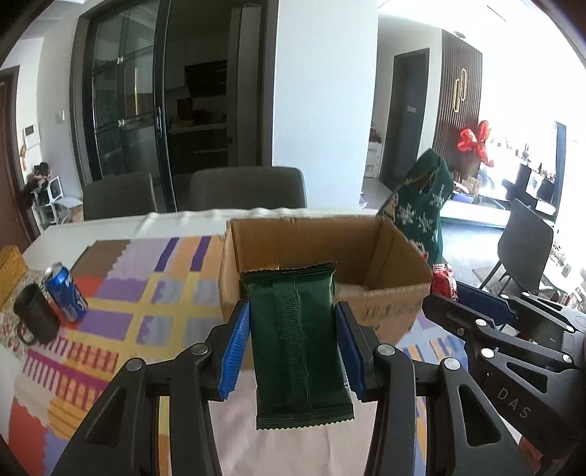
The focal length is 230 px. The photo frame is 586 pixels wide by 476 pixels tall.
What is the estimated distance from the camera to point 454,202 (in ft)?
6.443

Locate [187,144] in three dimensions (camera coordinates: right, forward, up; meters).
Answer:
(-1.564, 2.968, 1.407)

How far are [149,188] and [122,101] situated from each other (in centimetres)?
109.8

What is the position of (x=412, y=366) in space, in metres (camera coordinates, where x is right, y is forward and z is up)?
(0.041, 0.061, -0.043)

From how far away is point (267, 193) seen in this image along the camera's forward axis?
0.702 m

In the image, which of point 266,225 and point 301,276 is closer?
point 301,276

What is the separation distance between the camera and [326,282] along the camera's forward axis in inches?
4.61

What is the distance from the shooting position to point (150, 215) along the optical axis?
635 millimetres

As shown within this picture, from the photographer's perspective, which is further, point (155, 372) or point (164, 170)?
point (164, 170)

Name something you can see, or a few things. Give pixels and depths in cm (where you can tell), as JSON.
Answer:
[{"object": "open cardboard box", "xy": [392, 293], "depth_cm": 20.5}, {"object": "yellow box", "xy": [8, 274]}, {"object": "black mug", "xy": [36, 317]}, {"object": "patterned tablecloth", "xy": [138, 304], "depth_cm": 34.3}, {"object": "blue soda can", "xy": [65, 291]}, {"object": "dark green snack packet", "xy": [299, 349], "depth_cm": 10.3}]

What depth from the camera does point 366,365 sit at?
6.7 centimetres

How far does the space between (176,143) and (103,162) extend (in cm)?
183.8

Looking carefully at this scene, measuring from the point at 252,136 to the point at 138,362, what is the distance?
1541mm

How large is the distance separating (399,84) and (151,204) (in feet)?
11.604

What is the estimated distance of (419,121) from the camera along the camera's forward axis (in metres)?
2.387

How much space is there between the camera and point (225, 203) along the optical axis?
2.255 ft

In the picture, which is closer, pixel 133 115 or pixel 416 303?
pixel 416 303

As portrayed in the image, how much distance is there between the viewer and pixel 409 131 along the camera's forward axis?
268.1 cm
